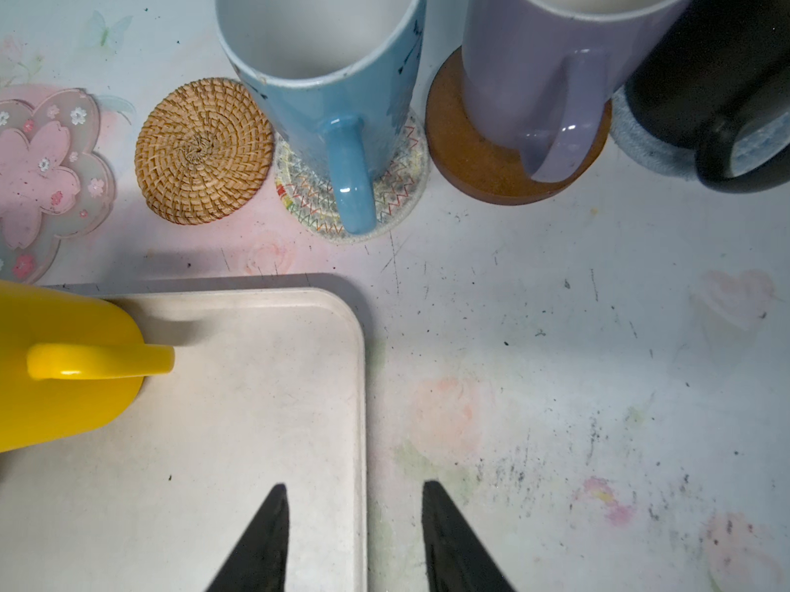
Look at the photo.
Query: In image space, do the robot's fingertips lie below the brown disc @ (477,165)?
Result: yes
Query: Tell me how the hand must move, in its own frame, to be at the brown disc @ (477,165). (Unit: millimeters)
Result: right: 79mm, up: 69mm and forward: 162mm
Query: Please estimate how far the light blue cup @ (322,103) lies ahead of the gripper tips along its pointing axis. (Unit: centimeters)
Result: about 8.3cm
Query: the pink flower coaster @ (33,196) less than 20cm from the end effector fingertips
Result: no
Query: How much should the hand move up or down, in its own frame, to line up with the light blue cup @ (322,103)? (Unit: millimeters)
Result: up: 96mm
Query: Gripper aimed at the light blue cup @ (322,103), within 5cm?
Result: no
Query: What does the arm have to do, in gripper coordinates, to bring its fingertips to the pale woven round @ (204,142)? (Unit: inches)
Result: left: 4.3in, up: 3.1in and forward: 8.3in
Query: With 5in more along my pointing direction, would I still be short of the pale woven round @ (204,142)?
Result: yes
